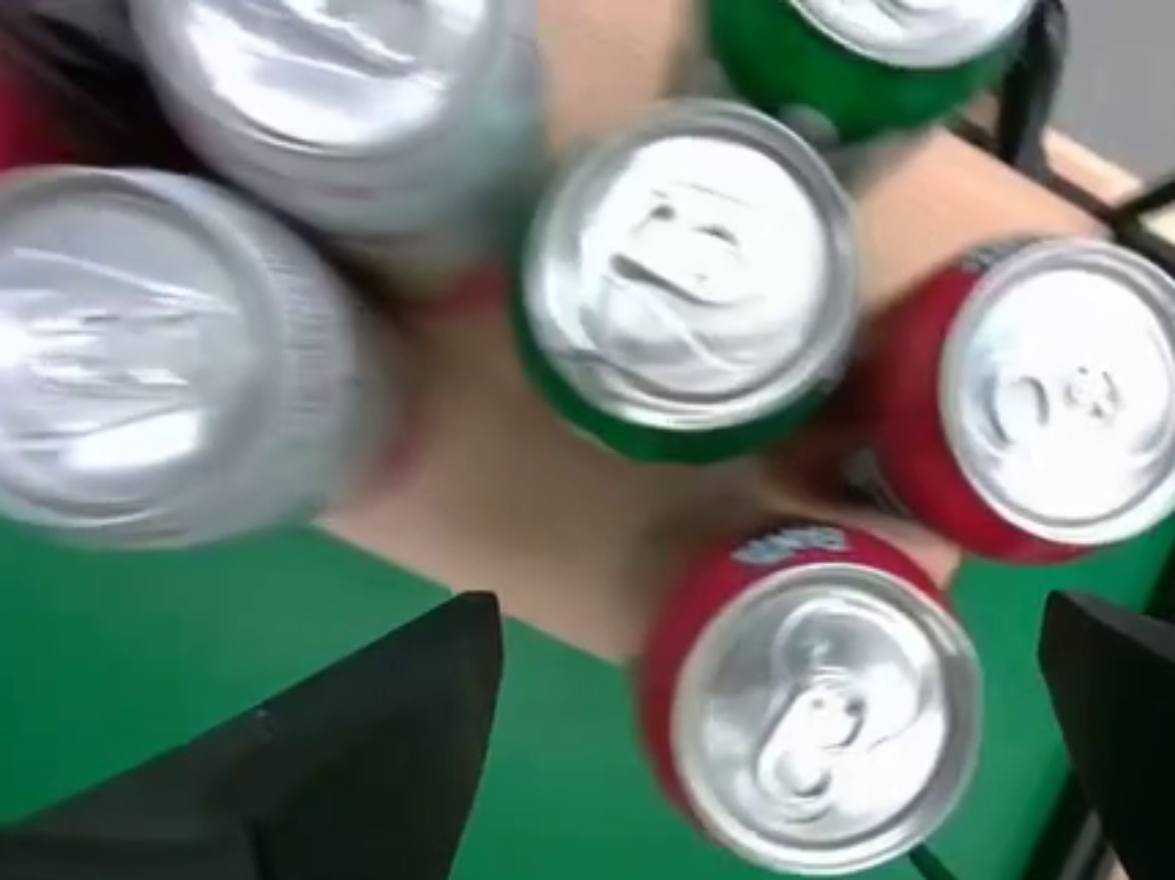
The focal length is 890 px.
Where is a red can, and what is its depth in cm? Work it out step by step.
Position in the image: (1037, 381)
Edges: (968, 550), (1113, 247)
Size in pixels = √((1113 - 968)² + (550 - 247)²) = 336 px
Real size ≈ 6.1 cm
Distance from the camera = focal length × real size / size in pixels = 890 × 6.1 / 336 = 16.2 cm
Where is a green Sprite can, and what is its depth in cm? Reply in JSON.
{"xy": [862, 69], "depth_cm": 15.0}
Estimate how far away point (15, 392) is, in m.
0.131
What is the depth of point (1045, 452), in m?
0.155
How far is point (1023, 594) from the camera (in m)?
0.335
